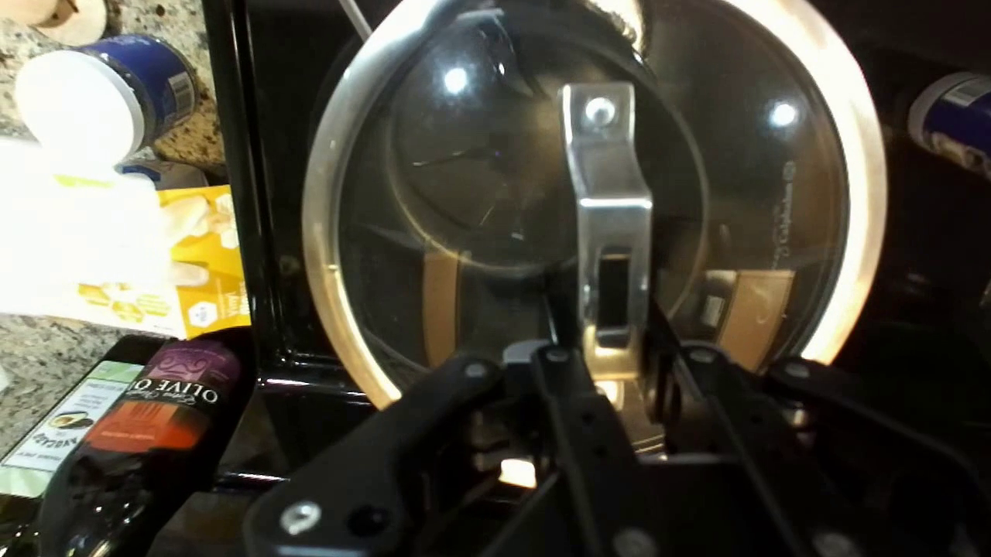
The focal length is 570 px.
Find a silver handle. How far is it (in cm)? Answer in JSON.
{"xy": [614, 198], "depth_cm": 12.7}
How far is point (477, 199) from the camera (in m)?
0.171
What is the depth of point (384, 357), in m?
0.185
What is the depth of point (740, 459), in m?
0.093
